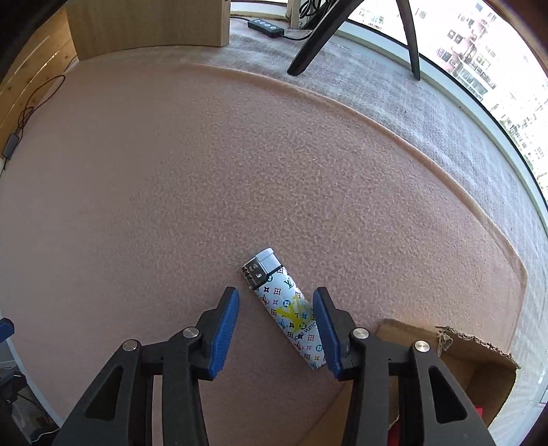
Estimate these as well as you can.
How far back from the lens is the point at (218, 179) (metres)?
0.141 metres.
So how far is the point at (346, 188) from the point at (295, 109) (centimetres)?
8.2 centimetres.
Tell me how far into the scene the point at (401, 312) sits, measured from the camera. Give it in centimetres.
12.7 centimetres.
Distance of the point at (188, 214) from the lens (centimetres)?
13.6 centimetres.
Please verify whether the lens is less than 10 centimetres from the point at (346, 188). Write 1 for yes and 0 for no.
0
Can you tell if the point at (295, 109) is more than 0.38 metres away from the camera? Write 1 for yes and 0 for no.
0
